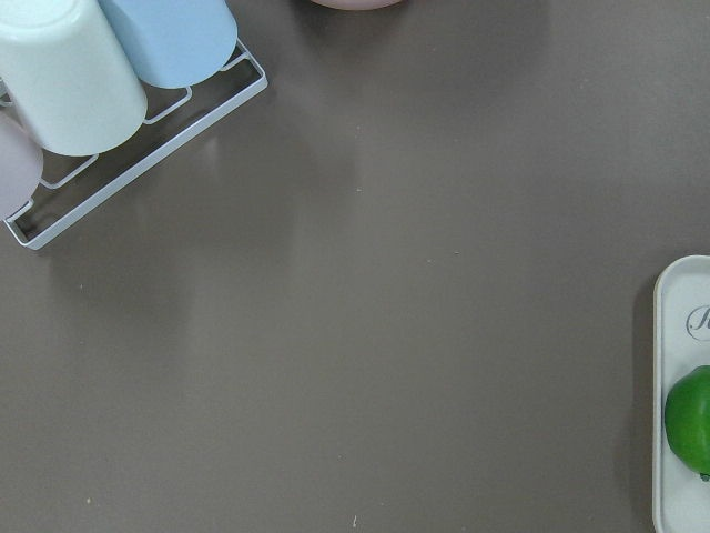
[INFO] the point at (429, 245) distance from lens: 39.8 centimetres.
[INFO] camera-to-cup rack @ (154, 159) distance: 40.5 centimetres.
[INFO] the point at (574, 77) z distance from camera: 42.7 centimetres.
[INFO] the cup rack @ (154, 159) distance from the point at (574, 77): 34.7 centimetres.
[INFO] depth to the point at (500, 388): 37.9 centimetres.
[INFO] the point at (201, 491) depth estimate: 36.3 centimetres.
